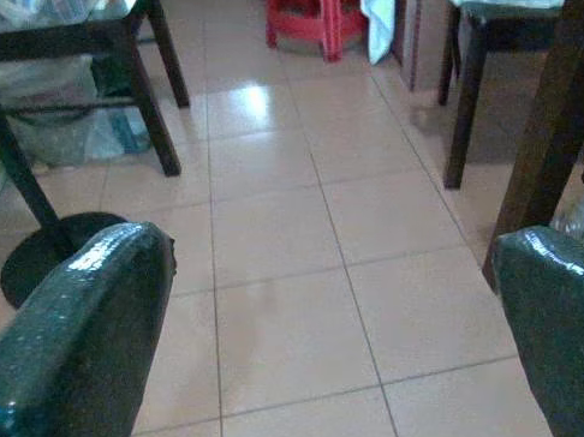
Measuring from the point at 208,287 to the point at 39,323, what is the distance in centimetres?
96.6

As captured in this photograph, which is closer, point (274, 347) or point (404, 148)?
point (274, 347)

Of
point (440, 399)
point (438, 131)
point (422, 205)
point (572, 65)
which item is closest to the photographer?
point (572, 65)

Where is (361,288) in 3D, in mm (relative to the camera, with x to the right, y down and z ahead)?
(139, 141, 971)

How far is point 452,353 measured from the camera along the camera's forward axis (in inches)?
33.52

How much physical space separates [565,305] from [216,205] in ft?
3.737

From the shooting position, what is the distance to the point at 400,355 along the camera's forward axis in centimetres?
85.9

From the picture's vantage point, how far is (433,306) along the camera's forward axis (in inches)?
36.35

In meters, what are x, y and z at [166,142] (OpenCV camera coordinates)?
(-0.303, -0.185, 1.214)

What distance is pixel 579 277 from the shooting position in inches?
2.81

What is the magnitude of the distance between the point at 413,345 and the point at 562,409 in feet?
2.753

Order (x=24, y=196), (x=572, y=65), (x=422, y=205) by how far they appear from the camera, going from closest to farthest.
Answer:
(x=572, y=65) → (x=24, y=196) → (x=422, y=205)

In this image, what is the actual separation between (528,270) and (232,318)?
2.954 ft

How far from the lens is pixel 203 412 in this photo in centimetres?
82.8

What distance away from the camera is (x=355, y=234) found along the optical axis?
42.39 inches

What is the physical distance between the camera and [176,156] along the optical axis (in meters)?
1.264

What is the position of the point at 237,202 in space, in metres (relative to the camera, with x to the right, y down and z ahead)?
(-0.130, -0.038, 1.191)

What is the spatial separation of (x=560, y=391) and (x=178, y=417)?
0.844 metres

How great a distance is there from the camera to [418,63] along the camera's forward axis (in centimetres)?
142.6

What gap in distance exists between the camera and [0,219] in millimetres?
1227

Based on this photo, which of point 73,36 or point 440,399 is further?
point 73,36

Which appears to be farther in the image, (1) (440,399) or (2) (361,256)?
(2) (361,256)

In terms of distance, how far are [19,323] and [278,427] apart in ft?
2.622
